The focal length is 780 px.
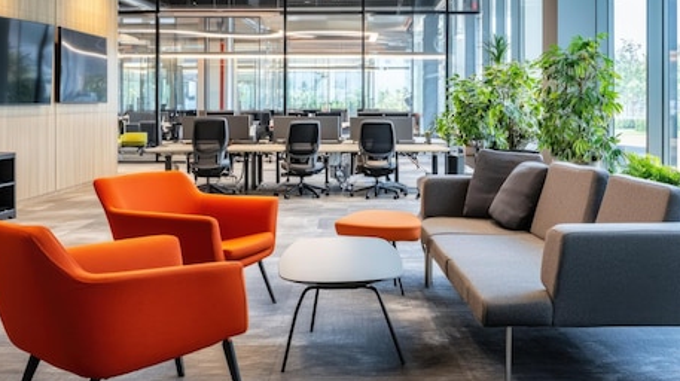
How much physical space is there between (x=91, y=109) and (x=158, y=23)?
3.62 metres

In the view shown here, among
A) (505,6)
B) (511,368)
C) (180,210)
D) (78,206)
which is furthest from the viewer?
(505,6)

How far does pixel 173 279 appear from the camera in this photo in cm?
271

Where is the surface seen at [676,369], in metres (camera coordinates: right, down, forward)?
(1.47, 0.78, 3.40)

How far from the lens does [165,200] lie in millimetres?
4904

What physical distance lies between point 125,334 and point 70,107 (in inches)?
350

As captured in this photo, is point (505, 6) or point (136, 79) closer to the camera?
point (505, 6)

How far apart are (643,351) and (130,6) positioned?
43.5 feet

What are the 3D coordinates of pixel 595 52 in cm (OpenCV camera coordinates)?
(190, -102, 578)

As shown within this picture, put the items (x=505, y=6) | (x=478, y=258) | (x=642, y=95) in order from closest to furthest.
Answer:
(x=478, y=258) < (x=642, y=95) < (x=505, y=6)

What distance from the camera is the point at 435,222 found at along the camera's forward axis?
515cm

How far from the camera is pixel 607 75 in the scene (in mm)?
5821

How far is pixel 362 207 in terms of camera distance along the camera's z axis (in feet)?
30.7

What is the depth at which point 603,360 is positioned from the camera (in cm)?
353

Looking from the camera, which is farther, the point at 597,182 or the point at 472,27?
the point at 472,27

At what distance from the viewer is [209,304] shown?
281 cm

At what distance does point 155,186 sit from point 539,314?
2680mm

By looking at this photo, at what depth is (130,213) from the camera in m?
4.32

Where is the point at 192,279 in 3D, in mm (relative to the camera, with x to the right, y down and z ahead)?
(-515, 309, 2753)

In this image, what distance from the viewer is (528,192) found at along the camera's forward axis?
4808mm

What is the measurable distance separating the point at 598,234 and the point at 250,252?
6.62ft

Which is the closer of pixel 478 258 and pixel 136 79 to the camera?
pixel 478 258

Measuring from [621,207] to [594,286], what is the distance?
2.64 feet
